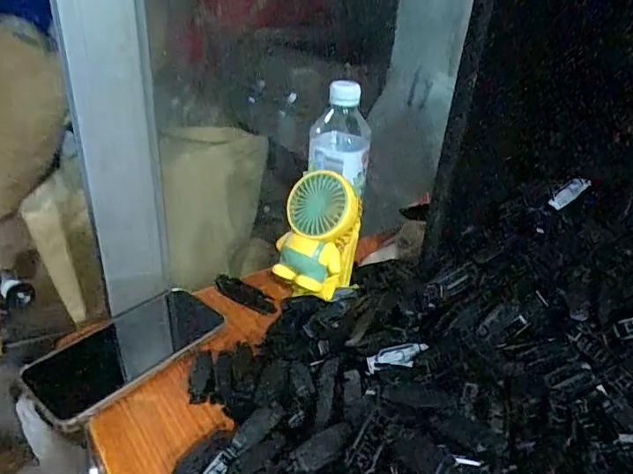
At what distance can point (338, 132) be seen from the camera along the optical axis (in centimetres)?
56.8

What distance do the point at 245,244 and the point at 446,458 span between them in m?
0.67

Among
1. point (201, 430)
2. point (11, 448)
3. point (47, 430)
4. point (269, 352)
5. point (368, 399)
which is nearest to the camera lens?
point (368, 399)

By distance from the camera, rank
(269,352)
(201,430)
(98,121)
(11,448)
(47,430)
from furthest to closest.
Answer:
(11,448) > (47,430) > (98,121) > (269,352) > (201,430)

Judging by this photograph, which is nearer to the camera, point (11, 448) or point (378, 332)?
point (378, 332)

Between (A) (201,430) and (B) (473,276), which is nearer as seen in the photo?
(A) (201,430)

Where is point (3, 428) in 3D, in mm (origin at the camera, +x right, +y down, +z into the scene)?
(-681, 417, 1074)

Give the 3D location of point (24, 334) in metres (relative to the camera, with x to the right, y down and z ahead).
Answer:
(-0.650, 0.217, 1.099)

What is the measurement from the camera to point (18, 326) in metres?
1.09

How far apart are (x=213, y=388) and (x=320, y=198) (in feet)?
0.62

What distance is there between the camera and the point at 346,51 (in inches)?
27.07

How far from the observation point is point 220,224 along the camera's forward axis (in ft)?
2.68

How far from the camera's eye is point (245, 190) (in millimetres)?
874

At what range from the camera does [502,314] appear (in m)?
0.41

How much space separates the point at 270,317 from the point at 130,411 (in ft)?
0.53

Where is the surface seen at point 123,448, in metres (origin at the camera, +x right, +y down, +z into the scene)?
(-0.143, 0.157, 0.366)

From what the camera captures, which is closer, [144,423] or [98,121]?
[144,423]

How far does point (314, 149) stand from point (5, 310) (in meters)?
0.91

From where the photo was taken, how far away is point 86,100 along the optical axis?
1.963 feet

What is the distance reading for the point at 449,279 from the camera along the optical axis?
451mm

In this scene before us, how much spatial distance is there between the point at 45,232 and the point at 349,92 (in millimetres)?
401

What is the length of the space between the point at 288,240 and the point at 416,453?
22.3 cm

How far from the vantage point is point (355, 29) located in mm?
638
